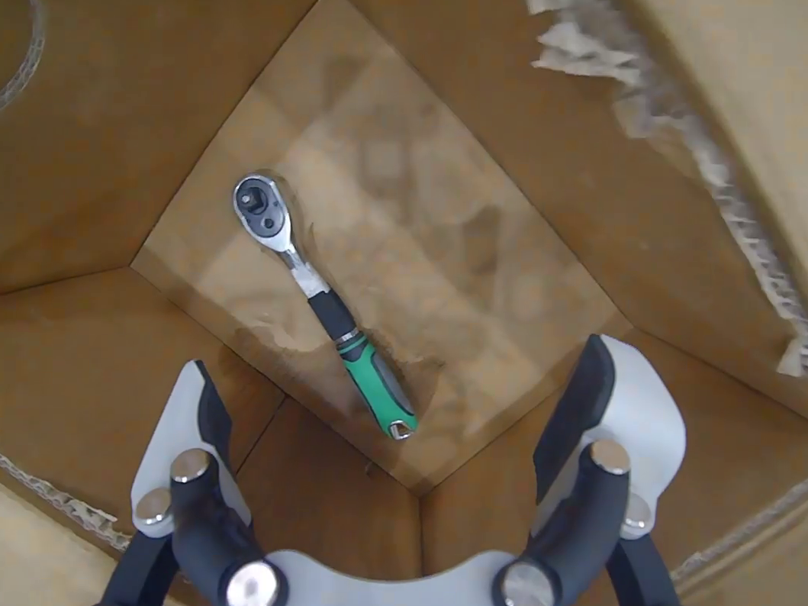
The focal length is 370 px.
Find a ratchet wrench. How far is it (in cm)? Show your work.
Location: (316, 292)
Edges: (244, 178), (405, 439)
Size in pixels = √((405 − 244)² + (439 − 178)²) = 307 px
Physical size ≈ 20.1 cm
Depth = focal length × physical size ÷ size in pixels = 370 × 20.1 ÷ 307 = 24.2 cm
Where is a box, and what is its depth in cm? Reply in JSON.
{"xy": [82, 147], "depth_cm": 14.1}
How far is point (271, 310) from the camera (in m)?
0.256
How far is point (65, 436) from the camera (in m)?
0.146
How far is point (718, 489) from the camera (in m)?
0.157
